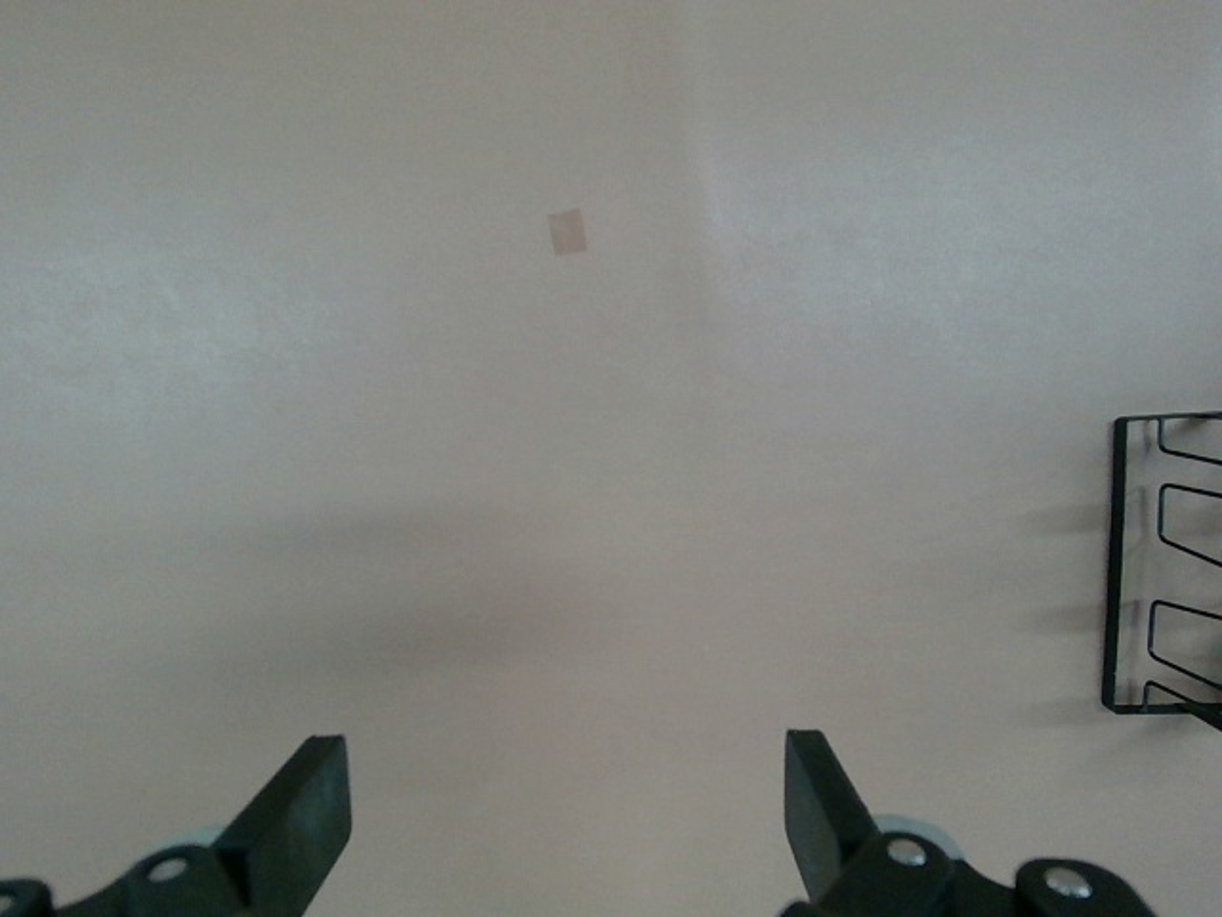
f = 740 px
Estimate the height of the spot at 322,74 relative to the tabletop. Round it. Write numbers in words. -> Zero inches.
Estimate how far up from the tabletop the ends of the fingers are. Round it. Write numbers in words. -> Sixteen inches.
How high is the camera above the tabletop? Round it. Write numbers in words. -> Twenty-two inches.
